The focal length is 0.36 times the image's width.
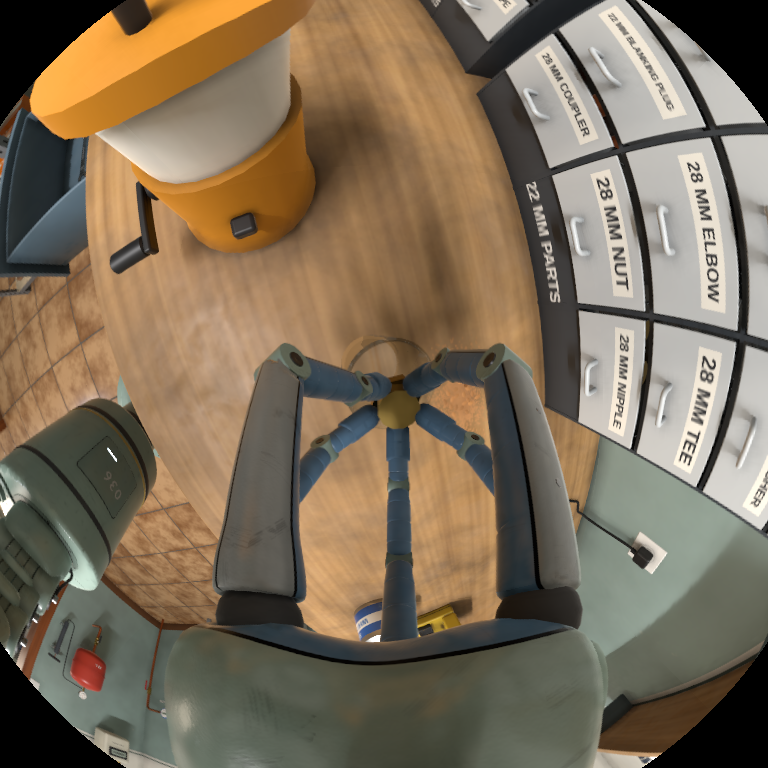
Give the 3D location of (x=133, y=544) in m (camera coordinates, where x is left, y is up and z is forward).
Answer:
(1.644, -1.053, 1.077)

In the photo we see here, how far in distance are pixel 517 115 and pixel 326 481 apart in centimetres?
45.6

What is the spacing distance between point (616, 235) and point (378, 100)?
264mm

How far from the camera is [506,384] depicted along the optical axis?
6.8 cm

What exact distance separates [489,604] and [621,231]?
0.772m

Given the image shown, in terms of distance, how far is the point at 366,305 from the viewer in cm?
24.5

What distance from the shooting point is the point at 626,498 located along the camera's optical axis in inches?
14.23

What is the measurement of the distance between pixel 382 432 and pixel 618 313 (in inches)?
10.77

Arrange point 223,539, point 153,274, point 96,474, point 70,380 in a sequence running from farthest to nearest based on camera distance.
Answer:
1. point 70,380
2. point 96,474
3. point 153,274
4. point 223,539

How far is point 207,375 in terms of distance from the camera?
0.730ft

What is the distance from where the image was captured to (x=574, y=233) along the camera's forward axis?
7.09 inches

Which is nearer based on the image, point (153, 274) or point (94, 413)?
point (153, 274)

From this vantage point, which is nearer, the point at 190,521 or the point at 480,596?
the point at 480,596

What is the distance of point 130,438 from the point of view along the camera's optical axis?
16.46 inches

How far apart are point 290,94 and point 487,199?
232 mm

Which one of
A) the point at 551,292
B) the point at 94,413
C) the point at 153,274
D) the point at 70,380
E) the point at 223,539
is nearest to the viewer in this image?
the point at 223,539

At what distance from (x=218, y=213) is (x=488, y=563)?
24.09 inches

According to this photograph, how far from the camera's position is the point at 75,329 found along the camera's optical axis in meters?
0.726

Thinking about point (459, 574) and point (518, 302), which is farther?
point (459, 574)

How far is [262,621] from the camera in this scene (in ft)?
0.088

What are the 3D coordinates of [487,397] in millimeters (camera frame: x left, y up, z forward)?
(-29, -4, 74)

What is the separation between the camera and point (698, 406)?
0.119 metres

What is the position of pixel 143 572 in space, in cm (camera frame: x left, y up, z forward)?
(174.8, -137.0, 114.2)
